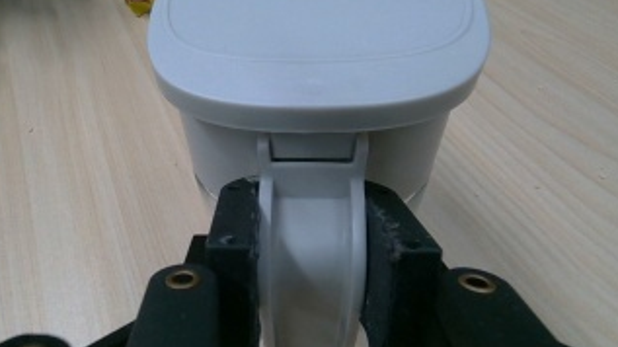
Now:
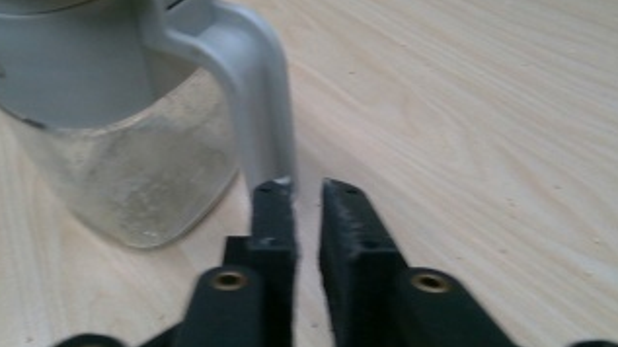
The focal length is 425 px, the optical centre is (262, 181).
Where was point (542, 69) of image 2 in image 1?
[558, 197]
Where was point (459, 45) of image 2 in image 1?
[461, 147]
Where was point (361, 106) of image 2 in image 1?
hidden
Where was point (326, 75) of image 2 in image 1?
hidden
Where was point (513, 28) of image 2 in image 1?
[537, 128]
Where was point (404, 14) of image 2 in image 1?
hidden
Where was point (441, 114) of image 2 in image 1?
hidden
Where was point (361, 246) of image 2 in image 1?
on the gripper
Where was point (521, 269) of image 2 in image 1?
out of view
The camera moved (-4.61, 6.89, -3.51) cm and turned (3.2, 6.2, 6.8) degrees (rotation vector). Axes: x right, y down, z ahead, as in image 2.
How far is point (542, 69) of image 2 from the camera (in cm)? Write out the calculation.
Same point in image 1: (558, 197)
Lens distortion: small
With the camera's turn undone = (558, 197) rotated by (-3.2, -6.2, -6.8) degrees = (496, 189)
Shift in y = 189 - 69 = 120 px
Pixels from centre = 189 - 181 = 8 px
Depth = (focal length · move down - pixels from centre · move ahead) / shift = (425 · 6.89 - 8 · (-3.51)) / 120 = (2928.25 - (-28.08)) / 120 = 2956.33 / 120 = 24.6 cm
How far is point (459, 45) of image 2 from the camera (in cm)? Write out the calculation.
Same point in image 1: (461, 147)
Lens distortion: small
With the camera's turn undone = (461, 147) rotated by (-3.2, -6.2, -6.8) degrees = (403, 152)
Shift in y = 152 - 45 = 107 px
Pixels from centre = 152 - 181 = -29 px
Depth = (focal length · move down - pixels from centre · move ahead) / shift = (425 · 6.89 - (-29) · (-3.51)) / 107 = (2928.25 - 101.79) / 107 = 2826.46 / 107 = 26.4 cm
